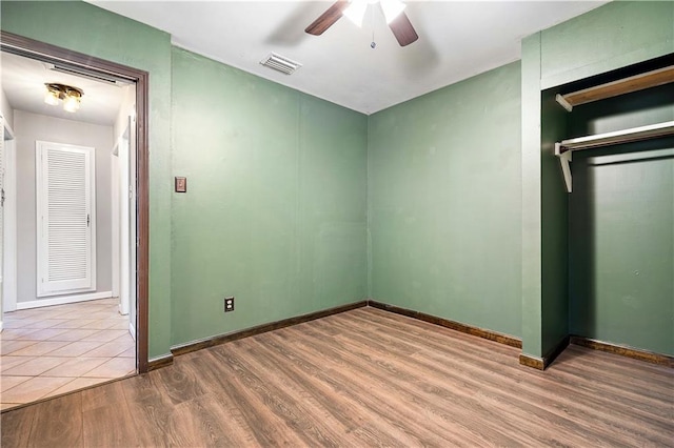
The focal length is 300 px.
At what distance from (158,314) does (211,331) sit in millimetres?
548

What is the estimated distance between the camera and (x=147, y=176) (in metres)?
2.17

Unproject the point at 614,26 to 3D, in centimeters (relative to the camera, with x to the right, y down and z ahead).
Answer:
(180, -128, 193)

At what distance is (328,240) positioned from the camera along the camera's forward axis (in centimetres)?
357

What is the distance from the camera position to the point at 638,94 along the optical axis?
2.34 meters

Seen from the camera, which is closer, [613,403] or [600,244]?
[613,403]

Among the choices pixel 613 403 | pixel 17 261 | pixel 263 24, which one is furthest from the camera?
pixel 17 261

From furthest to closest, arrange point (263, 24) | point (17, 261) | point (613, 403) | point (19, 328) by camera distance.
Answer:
point (17, 261) > point (19, 328) > point (263, 24) > point (613, 403)

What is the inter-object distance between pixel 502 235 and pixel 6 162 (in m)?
5.66

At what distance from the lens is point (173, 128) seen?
95.6 inches

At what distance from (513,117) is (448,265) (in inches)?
60.0

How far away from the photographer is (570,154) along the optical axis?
2.58 meters

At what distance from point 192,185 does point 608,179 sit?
11.5ft

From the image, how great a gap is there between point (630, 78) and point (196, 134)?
3.29m

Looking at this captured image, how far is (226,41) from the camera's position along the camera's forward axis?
2381 millimetres

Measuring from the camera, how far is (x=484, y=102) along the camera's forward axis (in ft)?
9.36

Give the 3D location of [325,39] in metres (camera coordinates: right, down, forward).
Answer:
(-0.09, -1.46, 2.35)

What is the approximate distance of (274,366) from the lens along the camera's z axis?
2.26 metres

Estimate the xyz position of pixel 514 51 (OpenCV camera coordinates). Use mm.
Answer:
(1484, -1448, 2488)

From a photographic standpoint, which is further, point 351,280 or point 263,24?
point 351,280

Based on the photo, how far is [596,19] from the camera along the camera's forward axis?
78.2 inches

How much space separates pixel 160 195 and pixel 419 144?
2.65 metres

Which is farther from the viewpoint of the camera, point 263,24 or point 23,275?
point 23,275
